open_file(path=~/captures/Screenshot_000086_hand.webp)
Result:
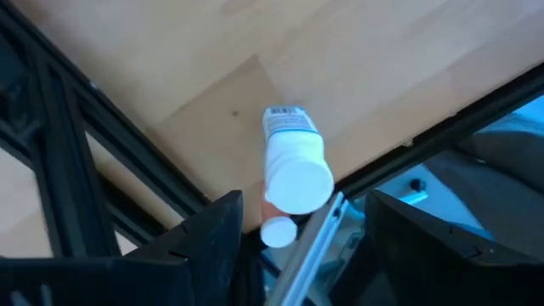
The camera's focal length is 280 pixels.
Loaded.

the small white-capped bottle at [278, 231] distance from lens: 0.209 m
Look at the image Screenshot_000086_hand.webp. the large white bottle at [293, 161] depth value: 0.159 m
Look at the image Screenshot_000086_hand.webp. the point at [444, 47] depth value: 0.213 m
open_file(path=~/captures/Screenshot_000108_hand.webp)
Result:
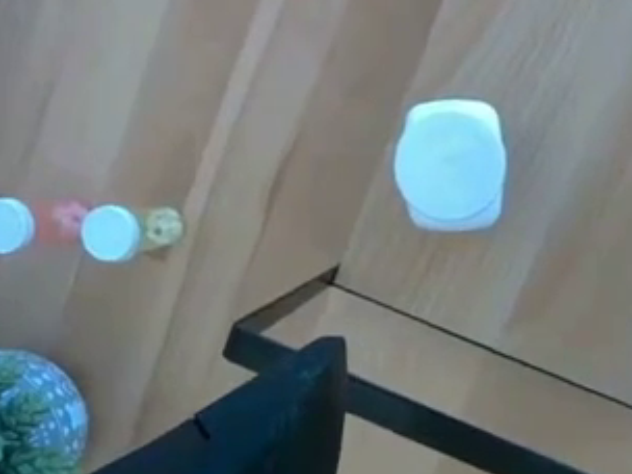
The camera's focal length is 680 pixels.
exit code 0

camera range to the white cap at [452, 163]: 0.235 m
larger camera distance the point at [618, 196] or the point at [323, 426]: the point at [618, 196]
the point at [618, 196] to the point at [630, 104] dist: 0.043 m
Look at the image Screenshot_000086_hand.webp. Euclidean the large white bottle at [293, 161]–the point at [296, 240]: 0.131 m
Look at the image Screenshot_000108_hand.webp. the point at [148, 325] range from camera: 0.413 m
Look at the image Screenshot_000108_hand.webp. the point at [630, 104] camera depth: 0.294 m
